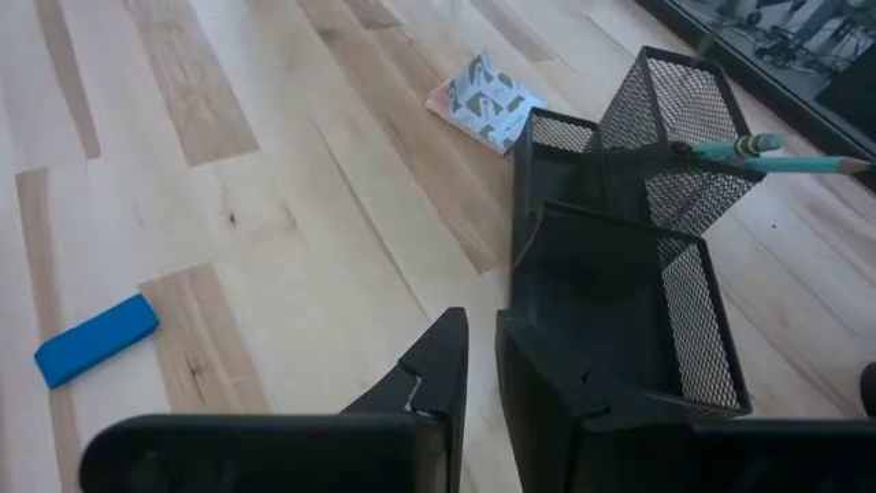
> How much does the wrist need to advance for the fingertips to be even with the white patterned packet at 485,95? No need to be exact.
29 cm
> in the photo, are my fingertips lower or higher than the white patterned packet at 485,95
Lower
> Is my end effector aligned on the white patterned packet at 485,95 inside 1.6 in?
No
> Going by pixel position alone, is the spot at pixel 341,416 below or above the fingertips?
Below
